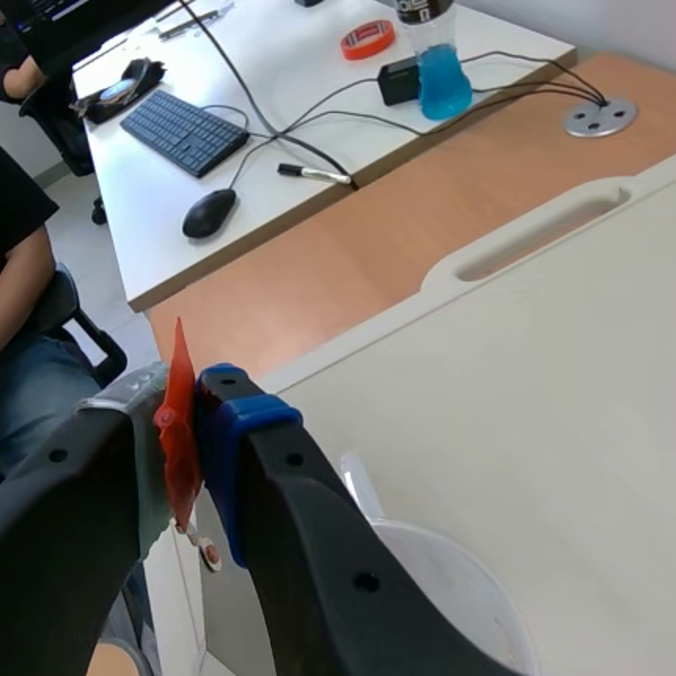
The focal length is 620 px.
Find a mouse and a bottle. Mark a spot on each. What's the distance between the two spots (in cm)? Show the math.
Mouse: at (205, 219), depth ≈ 87.8 cm
Bottle: at (442, 69), depth ≈ 79.9 cm
Gap across the image ≈ 36.3 cm
Depth gap = 87.8 - 79.9 = 7.9 cm
Total distance = √(gap across the image² + depth gap²) = √(36.3² + 7.9²) = 37.1 cm
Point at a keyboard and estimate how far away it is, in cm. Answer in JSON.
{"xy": [198, 140], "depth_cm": 106.0}
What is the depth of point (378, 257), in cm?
72.0
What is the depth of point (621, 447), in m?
0.26
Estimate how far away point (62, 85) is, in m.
2.19
